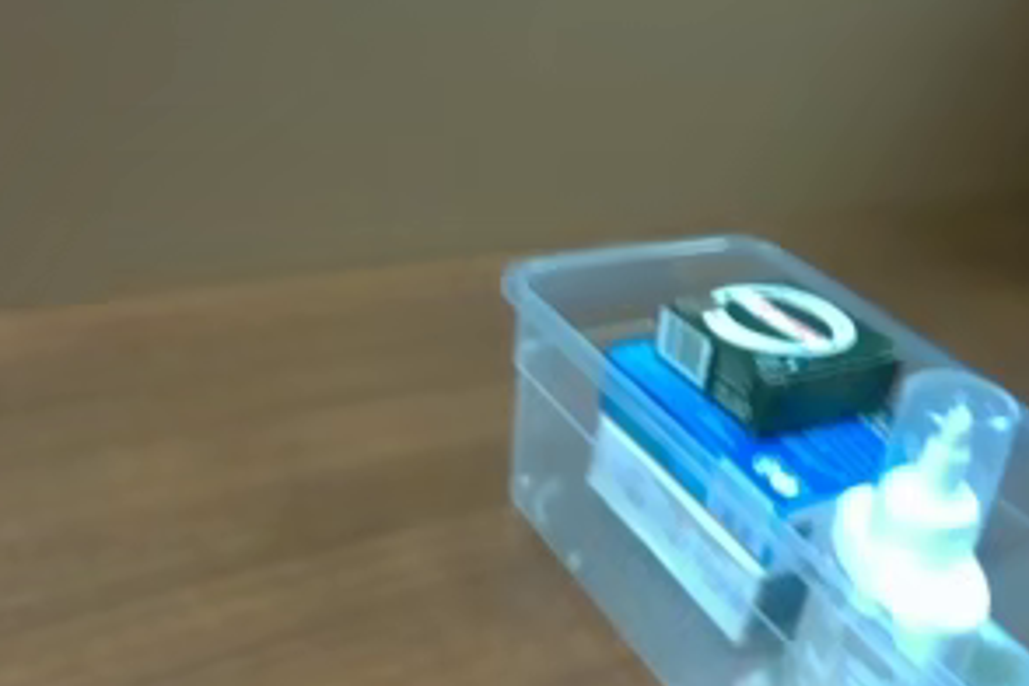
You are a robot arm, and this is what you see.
<question>To pick up the small dark green box, how wide is it across? Tell me briefly.</question>
<answer>About 7.7 cm.</answer>
<question>Camera distance of the small dark green box? Answer in a sentence.</question>
<answer>It's about 39.1 cm away.</answer>
